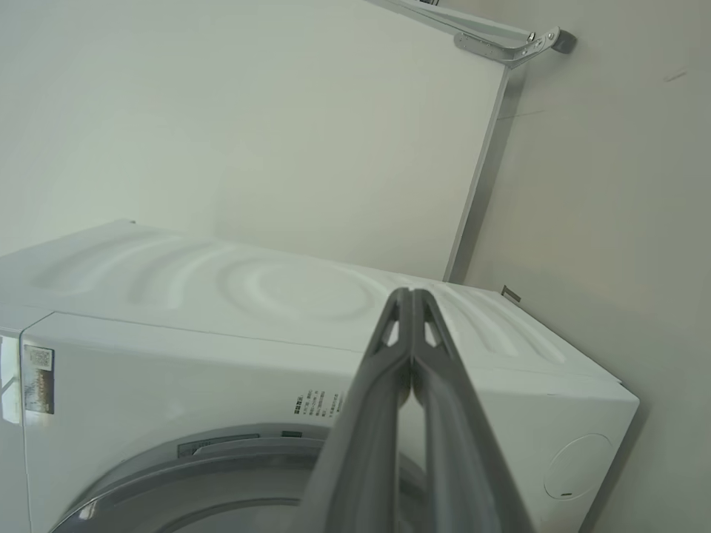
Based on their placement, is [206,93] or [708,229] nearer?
[708,229]

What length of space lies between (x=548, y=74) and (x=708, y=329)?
65.6 cm

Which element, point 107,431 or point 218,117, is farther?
point 218,117

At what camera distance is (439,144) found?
0.889 m

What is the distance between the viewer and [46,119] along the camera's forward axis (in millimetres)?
791

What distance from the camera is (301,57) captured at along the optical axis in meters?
0.804

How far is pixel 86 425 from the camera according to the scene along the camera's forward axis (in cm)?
32.5

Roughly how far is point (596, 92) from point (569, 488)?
2.159ft

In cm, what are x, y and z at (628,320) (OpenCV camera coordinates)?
(38.8, 7.7, 48.1)

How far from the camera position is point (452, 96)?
0.865 m

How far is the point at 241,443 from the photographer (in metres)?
0.337

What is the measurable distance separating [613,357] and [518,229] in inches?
14.73

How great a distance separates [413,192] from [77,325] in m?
0.731

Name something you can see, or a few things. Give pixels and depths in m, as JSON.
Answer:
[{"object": "washing machine", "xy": [221, 370], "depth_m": 0.325}]

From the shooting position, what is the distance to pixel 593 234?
1.886 feet

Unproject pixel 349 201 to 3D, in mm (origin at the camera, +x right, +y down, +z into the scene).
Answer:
(-11, -156, 896)

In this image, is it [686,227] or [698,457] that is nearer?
[698,457]

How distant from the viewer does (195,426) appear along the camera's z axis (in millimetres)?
334
